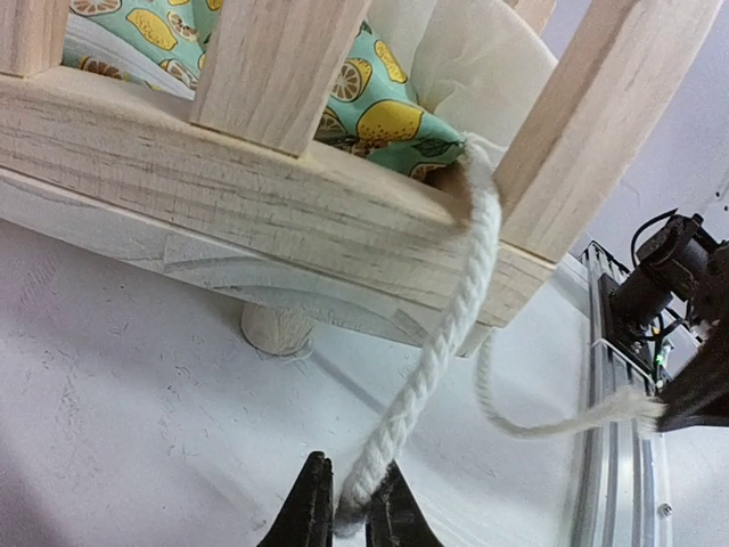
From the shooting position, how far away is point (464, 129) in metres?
0.137

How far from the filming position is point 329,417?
17.6 centimetres

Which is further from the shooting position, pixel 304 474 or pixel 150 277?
pixel 150 277

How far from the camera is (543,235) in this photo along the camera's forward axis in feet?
0.291

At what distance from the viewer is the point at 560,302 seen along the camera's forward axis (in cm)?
39.1

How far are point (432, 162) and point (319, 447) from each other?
12.8cm

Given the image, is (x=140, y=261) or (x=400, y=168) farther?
(x=400, y=168)

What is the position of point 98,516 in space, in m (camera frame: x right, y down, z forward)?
(-0.091, 0.088, 0.097)

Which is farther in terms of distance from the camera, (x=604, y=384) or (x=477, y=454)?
(x=604, y=384)

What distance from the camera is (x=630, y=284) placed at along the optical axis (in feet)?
1.240

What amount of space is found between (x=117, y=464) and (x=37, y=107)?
0.125 meters

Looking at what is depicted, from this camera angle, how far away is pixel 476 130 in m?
0.136

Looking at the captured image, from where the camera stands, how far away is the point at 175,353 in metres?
0.166

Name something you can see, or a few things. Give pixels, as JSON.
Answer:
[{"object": "white twisted cord", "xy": [439, 342]}]

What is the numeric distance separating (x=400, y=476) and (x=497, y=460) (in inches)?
5.82

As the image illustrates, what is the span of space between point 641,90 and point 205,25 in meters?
0.156

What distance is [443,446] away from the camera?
18.7 cm

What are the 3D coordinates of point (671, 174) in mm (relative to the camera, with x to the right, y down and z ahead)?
(500, -146, 463)
